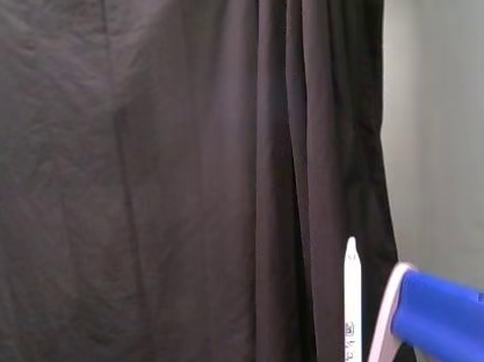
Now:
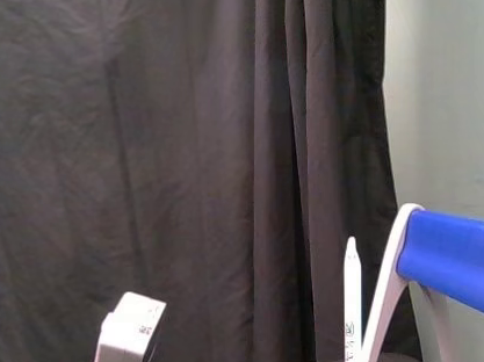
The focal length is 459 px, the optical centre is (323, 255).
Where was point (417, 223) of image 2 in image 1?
[410, 285]
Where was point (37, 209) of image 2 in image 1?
[44, 252]
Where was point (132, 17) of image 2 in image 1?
[140, 70]
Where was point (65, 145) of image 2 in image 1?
[73, 191]
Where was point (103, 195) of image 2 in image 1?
[109, 238]
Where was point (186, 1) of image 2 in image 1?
[191, 54]
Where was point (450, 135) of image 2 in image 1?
[448, 179]
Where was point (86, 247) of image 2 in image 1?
[91, 289]
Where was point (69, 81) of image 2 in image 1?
[78, 130]
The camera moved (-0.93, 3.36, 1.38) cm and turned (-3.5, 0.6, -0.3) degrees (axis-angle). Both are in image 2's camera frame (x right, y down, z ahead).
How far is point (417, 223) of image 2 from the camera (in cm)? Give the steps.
In image 1: (410, 285)
Lens distortion: small
Without the rotation = (410, 285) rotated by (3.5, -0.6, 0.3) degrees = (405, 257)
Parallax in y = 257 - 223 = 34 px
Pixels from centre = 257 - 255 = 2 px
Depth = (focal length * move down - pixels from centre * move ahead) / parallax = (459 * 3.36 - 2 * 1.38) / 34 = (1542.24 - 2.76) / 34 = 1539.48 / 34 = 45.3 cm
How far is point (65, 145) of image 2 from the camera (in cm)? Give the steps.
In image 1: (73, 191)
Lens distortion: small
Without the rotation = (73, 191) rotated by (3.5, -0.6, 0.3) degrees = (64, 160)
Parallax in y = 160 - 145 = 15 px
Pixels from centre = 160 - 255 = -95 px
Depth = (focal length * move down - pixels from centre * move ahead) / parallax = (459 * 3.36 - (-95) * 1.38) / 15 = (1542.24 - (-131.1)) / 15 = 1673.34 / 15 = 111.6 cm
